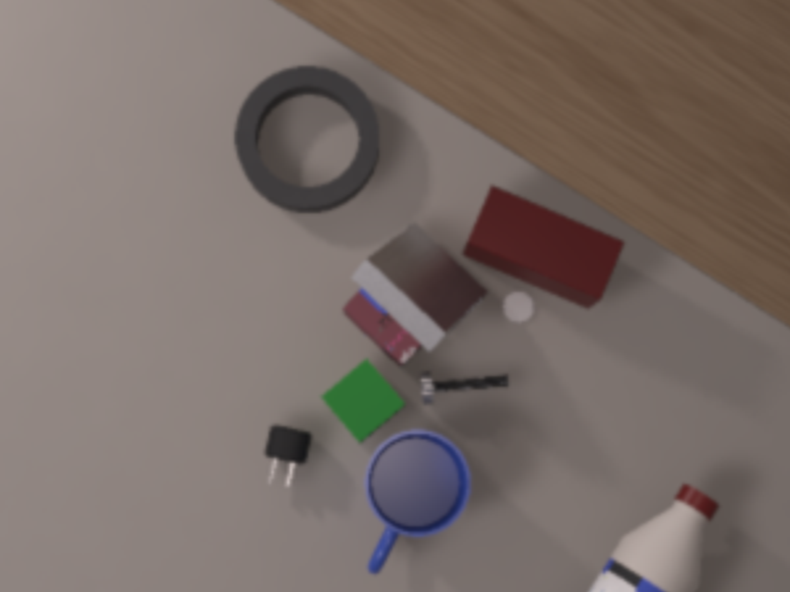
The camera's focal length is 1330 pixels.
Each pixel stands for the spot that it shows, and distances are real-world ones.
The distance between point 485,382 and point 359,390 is 3.8 inches.
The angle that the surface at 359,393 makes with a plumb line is 90 deg.
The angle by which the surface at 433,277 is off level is 49 deg.
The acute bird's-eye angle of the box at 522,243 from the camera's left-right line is 23 deg.
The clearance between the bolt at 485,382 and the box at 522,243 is 2.7 inches.
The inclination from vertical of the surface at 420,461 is 90 deg.
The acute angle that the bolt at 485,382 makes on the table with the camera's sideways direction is 5 deg.
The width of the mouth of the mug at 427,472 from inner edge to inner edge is 2.7 inches.
